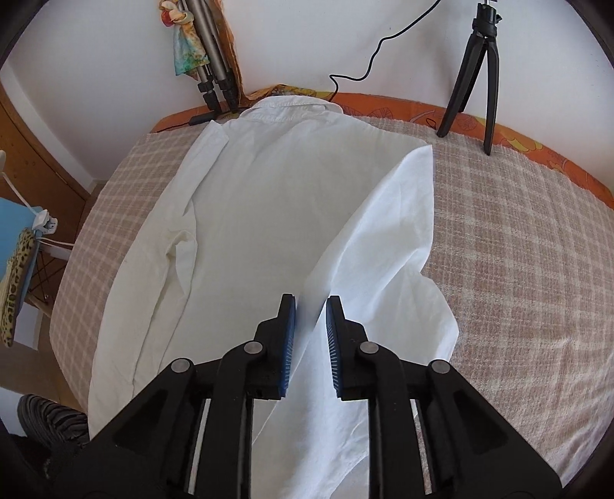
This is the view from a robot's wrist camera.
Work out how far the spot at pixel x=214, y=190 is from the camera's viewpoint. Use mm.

269 mm or so.

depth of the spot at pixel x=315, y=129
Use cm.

It's 27.8 cm away.

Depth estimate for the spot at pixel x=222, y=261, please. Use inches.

Somewhere near 8.6 in.

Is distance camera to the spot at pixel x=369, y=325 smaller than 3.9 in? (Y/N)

N

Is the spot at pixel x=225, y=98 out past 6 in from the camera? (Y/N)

Y

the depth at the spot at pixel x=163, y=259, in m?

Around 0.224 m.

